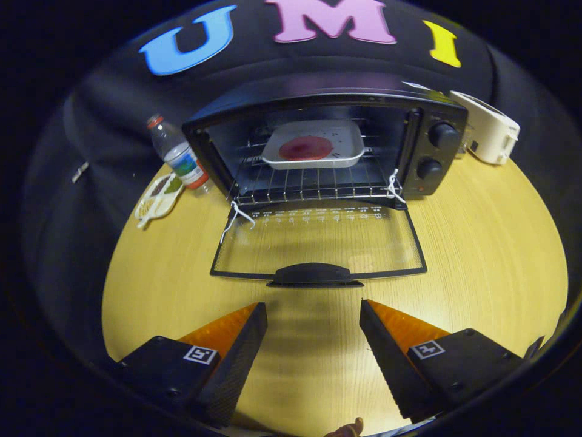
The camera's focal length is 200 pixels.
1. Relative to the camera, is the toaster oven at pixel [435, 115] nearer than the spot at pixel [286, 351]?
Yes
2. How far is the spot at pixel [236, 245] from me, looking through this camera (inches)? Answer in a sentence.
The range from the camera to the spot at pixel [236, 245] is 11.8 in.
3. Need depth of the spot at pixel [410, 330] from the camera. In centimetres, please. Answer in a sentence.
The camera sees the spot at pixel [410, 330] at a depth of 8.0 cm.
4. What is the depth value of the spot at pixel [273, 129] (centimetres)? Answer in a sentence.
Measured from the camera, the spot at pixel [273, 129] is 37.8 cm away.
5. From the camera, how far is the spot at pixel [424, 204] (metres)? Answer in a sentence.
The spot at pixel [424, 204] lies at roughly 0.279 m from the camera.
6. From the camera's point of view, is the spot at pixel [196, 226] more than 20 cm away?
Yes
